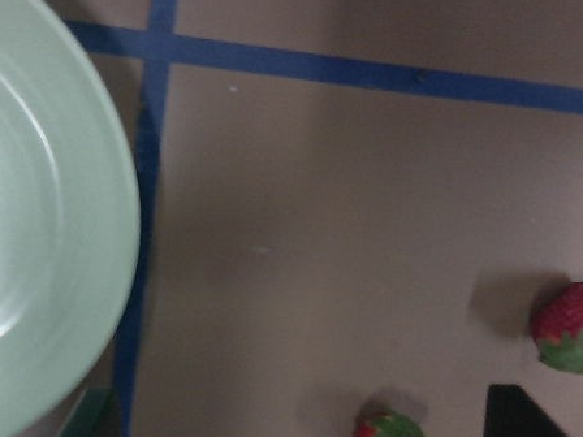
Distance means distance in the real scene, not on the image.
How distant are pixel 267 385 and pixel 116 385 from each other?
6.4 cm

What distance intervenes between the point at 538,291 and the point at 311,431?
0.12 metres

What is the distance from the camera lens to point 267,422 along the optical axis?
26.4 cm

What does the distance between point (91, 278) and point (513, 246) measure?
17.5 centimetres

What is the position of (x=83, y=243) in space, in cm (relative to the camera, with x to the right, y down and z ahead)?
(-7.5, 0.9, 21.6)

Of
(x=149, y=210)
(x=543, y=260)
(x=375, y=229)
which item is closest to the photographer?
(x=149, y=210)

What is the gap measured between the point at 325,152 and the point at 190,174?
0.05 m

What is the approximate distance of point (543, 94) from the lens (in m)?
0.25

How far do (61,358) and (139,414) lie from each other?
0.157 feet

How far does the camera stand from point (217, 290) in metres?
0.24

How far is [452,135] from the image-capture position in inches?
9.77

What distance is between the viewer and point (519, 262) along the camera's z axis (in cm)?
26.9

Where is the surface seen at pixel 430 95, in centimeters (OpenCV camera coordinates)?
(5.3, -4.7, 24.2)

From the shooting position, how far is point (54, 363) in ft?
0.73

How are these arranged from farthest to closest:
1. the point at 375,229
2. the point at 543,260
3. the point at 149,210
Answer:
the point at 543,260, the point at 375,229, the point at 149,210

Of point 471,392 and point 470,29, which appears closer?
point 470,29

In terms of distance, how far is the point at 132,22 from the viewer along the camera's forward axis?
214 mm

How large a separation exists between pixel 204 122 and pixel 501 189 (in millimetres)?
125

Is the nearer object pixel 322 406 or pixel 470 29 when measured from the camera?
pixel 470 29

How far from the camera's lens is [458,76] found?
0.796 ft

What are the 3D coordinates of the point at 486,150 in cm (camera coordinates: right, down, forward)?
(7.8, -2.7, 25.3)

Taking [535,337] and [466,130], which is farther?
[535,337]

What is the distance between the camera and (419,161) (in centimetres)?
24.8
